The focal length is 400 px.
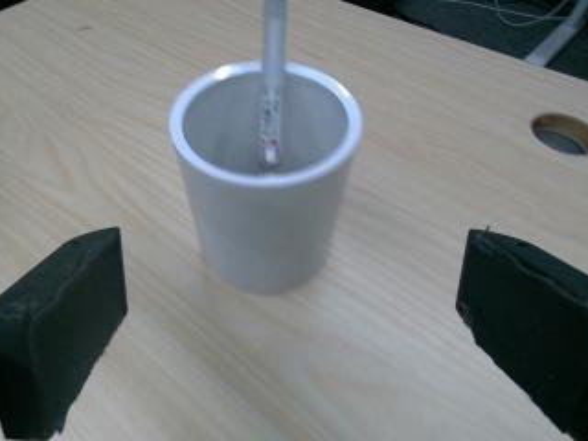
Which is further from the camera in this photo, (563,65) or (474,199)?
(563,65)

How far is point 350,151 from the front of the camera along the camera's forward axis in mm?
169

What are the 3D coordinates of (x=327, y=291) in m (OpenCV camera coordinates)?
(0.019, 0.041, 0.234)

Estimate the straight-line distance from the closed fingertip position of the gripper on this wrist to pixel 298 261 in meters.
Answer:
0.098

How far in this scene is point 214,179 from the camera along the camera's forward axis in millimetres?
158

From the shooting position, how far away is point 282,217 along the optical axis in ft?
0.571

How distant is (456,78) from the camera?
1.223 feet

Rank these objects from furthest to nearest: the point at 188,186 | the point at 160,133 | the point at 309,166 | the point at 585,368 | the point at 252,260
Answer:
1. the point at 160,133
2. the point at 309,166
3. the point at 252,260
4. the point at 188,186
5. the point at 585,368

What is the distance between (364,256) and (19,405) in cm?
21.1

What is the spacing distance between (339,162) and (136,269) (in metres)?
0.143

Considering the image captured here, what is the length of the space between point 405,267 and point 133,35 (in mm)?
352

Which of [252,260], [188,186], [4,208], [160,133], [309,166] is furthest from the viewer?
[160,133]

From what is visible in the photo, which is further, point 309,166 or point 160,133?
point 160,133

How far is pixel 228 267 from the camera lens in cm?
21.6

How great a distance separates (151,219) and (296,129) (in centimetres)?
11.3

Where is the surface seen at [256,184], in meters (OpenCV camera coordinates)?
(-0.015, -0.014, 0.156)

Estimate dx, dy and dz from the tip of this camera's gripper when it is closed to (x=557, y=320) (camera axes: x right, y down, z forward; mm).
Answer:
(47, 11, -40)

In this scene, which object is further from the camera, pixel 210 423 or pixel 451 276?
pixel 451 276

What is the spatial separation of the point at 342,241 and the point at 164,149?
152 millimetres

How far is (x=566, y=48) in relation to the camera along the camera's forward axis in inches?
62.51

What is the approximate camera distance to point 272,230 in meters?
0.181

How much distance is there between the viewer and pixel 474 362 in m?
0.215

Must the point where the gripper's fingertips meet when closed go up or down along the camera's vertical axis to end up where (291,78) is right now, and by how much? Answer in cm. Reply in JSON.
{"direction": "up", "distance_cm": 7.9}

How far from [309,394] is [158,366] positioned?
7.8 centimetres

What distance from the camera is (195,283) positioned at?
9.10 inches

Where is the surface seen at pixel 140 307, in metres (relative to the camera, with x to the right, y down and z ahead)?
(-0.087, 0.050, 0.220)

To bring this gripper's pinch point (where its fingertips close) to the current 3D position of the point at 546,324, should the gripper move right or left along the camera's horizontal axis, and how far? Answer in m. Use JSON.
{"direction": "right", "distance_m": 0.046}
